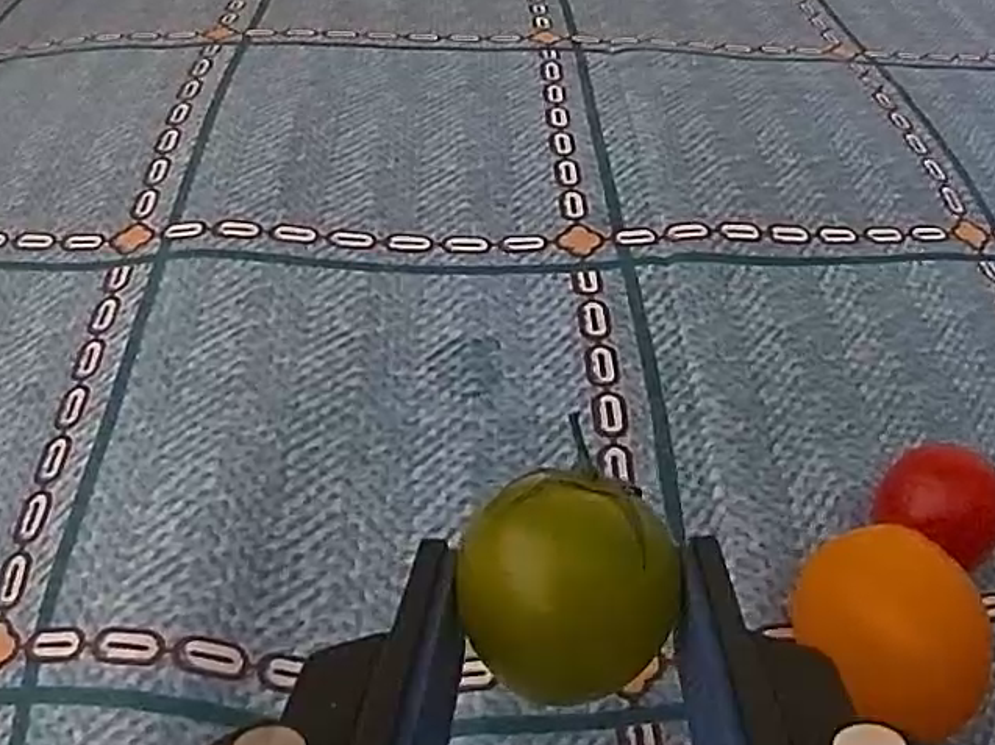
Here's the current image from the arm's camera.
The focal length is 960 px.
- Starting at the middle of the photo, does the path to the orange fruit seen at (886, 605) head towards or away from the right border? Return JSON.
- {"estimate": "towards"}
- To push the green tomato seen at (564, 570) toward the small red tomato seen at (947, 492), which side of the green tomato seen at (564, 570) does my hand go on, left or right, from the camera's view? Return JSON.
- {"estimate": "left"}
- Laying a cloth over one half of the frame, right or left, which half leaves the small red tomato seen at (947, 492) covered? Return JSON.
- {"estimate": "right"}
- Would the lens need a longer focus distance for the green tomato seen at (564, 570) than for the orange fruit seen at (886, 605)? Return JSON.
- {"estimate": "no"}
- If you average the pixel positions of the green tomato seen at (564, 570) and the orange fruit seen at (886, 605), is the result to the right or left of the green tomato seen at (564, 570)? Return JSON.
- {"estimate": "right"}
